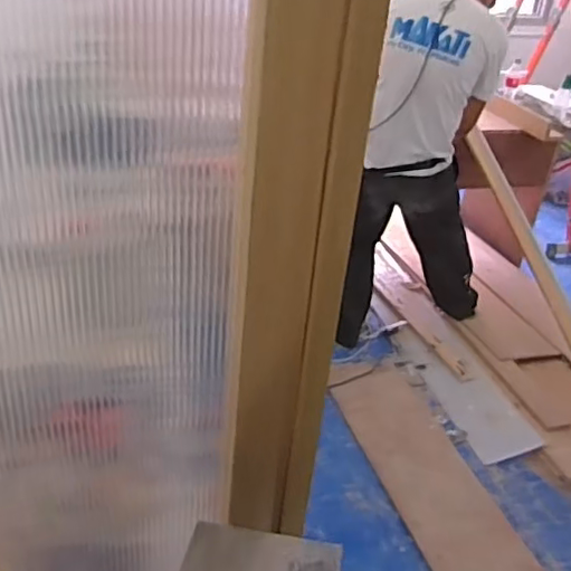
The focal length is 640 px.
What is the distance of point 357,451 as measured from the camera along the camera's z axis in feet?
7.666

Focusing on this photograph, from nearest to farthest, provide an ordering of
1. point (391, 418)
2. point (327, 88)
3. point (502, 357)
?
point (327, 88) < point (391, 418) < point (502, 357)

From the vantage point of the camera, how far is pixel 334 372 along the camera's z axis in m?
2.738

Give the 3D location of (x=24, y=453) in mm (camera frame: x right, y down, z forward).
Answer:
(-391, 249, 938)

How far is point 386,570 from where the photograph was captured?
1.931 m

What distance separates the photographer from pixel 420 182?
2.487m

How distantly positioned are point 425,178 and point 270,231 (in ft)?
6.946

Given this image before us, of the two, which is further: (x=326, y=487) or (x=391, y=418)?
(x=391, y=418)

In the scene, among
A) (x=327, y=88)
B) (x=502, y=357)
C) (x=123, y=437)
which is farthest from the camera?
(x=502, y=357)

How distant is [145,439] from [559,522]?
5.269 ft

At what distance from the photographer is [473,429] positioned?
2.548 m

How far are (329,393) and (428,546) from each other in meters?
0.648

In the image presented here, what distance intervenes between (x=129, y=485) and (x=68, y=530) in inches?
4.27

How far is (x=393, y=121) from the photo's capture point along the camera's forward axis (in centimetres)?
224.6

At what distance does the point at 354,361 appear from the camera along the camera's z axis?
2.893 m

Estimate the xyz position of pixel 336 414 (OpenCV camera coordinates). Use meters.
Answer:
(0.188, 0.485, 2.484)

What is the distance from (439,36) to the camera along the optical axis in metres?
2.122

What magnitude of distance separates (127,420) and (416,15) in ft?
5.877

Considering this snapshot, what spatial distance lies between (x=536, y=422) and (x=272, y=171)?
2.320 metres

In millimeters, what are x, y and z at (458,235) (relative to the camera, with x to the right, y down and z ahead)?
(731, -220, 2771)

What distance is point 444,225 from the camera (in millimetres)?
2672

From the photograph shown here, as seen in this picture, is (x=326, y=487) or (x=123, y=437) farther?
(x=326, y=487)

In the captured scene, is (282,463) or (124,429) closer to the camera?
(282,463)
